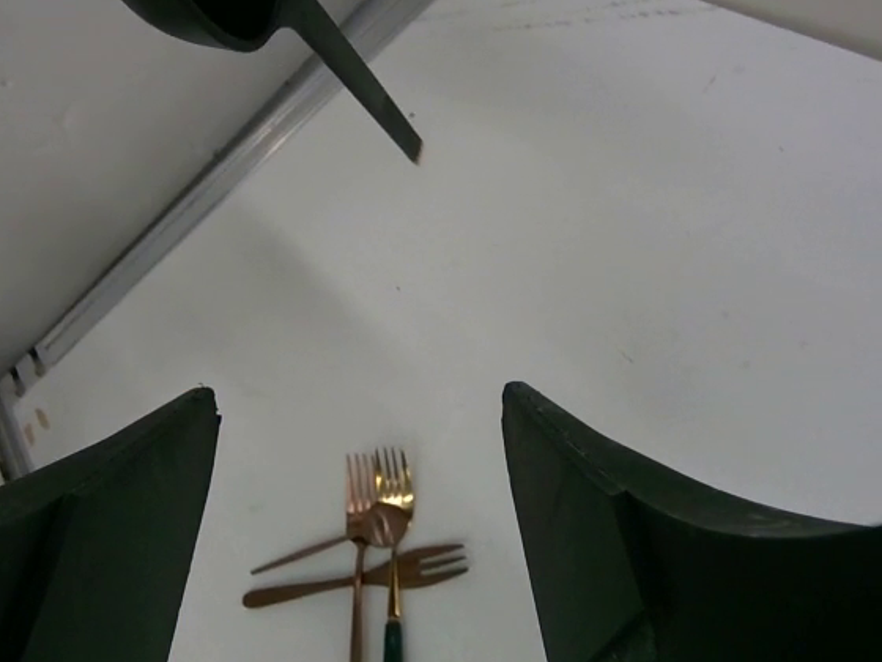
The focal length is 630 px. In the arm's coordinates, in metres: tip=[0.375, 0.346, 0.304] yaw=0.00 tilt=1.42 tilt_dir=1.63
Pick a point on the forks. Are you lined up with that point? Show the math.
Forks: pixel (392, 572)
Spot straight below the gripper: (539, 567)
Gap right in the picture ≈ -0.093 m
Gap up in the picture ≈ 0.002 m
Picture right, in the arm's axes = (cos(yaw), sin(yaw)) = (cos(0.00), sin(0.00)) = (1.000, 0.000)
Picture up, in the arm's axes = (-sin(yaw), cos(yaw)) = (0.000, 1.000)
Move = gap right × picture right + gap up × picture up = -0.093 × (1.000, 0.000) + 0.002 × (0.000, 1.000) = (-0.093, 0.002) m
New position = tip + move = (0.375, 0.346) + (-0.093, 0.002) = (0.282, 0.348) m
Distance to move = √((-0.093)² + 0.002²) = 0.093 m
Lined up (within 0.02 m)? 0.093 ≥ 0.02, so no
